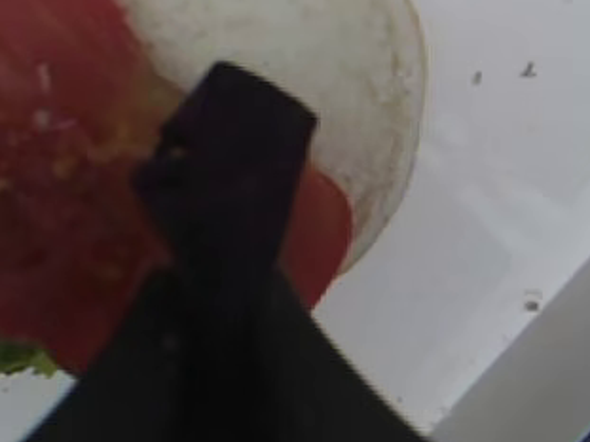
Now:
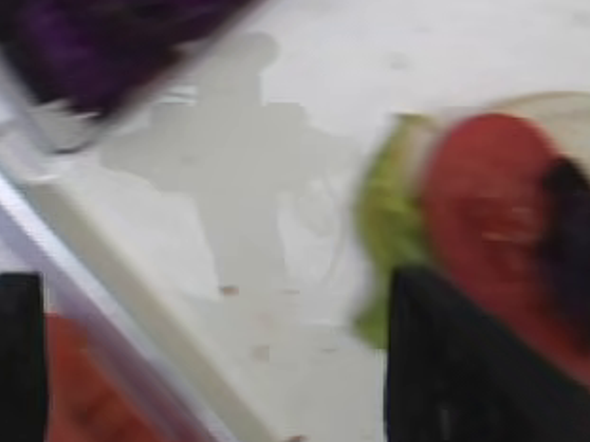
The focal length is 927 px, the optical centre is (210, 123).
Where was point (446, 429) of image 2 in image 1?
on the gripper
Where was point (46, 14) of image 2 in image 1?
out of view
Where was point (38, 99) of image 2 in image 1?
out of view
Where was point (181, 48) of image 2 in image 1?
out of view
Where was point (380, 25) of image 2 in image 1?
out of view
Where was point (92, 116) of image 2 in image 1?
out of view
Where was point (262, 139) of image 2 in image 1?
out of view
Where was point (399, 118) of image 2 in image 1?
out of view
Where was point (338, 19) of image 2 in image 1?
out of view
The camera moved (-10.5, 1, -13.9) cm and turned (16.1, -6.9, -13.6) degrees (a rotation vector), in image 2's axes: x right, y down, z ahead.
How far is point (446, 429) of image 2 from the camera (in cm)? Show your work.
Match in image 1: it moves with the camera, so can't triangulate
Estimated depth: about 9.6 cm
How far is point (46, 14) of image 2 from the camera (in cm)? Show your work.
Match in image 1: out of view, so can't triangulate
Estimated depth: about 28.4 cm
